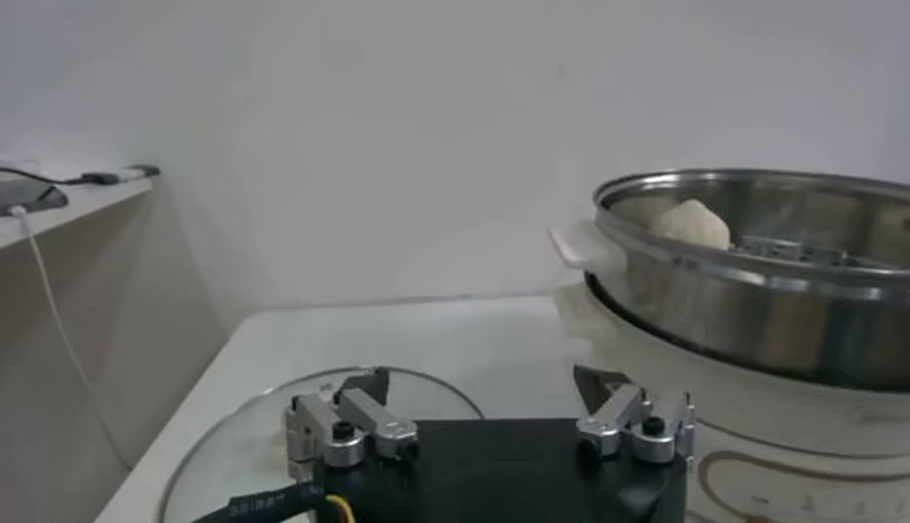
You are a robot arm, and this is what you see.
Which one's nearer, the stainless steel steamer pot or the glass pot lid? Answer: The stainless steel steamer pot
